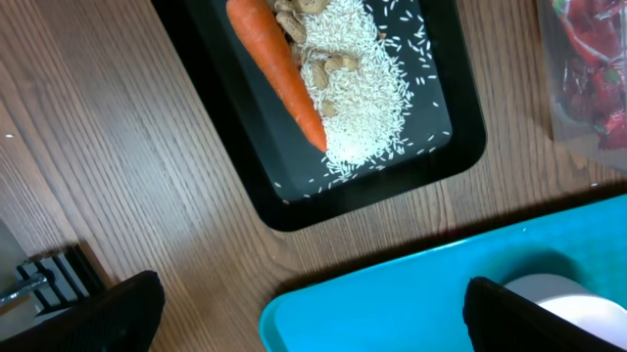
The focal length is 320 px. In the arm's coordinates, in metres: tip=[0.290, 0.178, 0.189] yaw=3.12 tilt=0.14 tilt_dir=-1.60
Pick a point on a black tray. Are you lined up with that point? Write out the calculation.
Black tray: at (275, 159)
Spot straight below the gripper: (314, 147)
Error right in the picture ≈ -0.035 m
Error up in the picture ≈ -0.012 m
Picture right, in the arm's axes = (cos(yaw), sin(yaw)) = (cos(3.12), sin(3.12)) = (-1.000, 0.022)
Picture up, in the arm's axes = (-sin(yaw), cos(yaw)) = (-0.022, -1.000)
Move = error right · picture right + error up · picture up = -0.035 · (-1.000, 0.022) + (-0.012) · (-0.022, -1.000) = (0.035, 0.011) m
New position = tip + move = (0.290, 0.178) + (0.035, 0.011) = (0.325, 0.189) m
Distance to move = √(0.035² + 0.011²) = 0.037 m
Lined up (within 0.02 m)? 0.037 ≥ 0.02, so no
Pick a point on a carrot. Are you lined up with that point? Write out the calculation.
Carrot: at (251, 18)
Spot straight below the gripper: (314, 147)
Error right in the picture ≈ -0.045 m
Error up in the picture ≈ 0.098 m
Picture right, in the arm's axes = (cos(yaw), sin(yaw)) = (cos(3.12), sin(3.12)) = (-1.000, 0.022)
Picture up, in the arm's axes = (-sin(yaw), cos(yaw)) = (-0.022, -1.000)
Move = error right · picture right + error up · picture up = -0.045 · (-1.000, 0.022) + 0.098 · (-0.022, -1.000) = (0.043, -0.099) m
New position = tip + move = (0.290, 0.178) + (0.043, -0.099) = (0.333, 0.079) m
Distance to move = √(0.043² + (-0.099)²) = 0.108 m
Lined up (within 0.02 m)? 0.108 ≥ 0.02, so no
